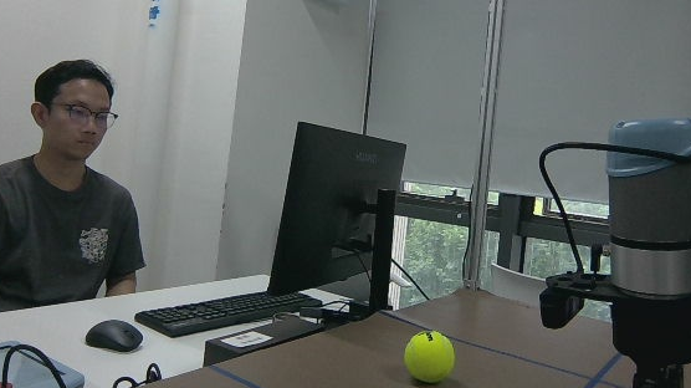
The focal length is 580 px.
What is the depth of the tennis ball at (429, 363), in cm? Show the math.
Physical span: about 6.4 cm
Opposite edges: (429, 331), (429, 382)
Span in the image = 382 - 331 = 51 px
Distance = focal length * physical span / span in the image = 580 * 6.4 / 51 = 72.8 cm
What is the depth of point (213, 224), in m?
2.35
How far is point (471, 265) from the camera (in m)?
1.36
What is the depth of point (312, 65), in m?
2.73
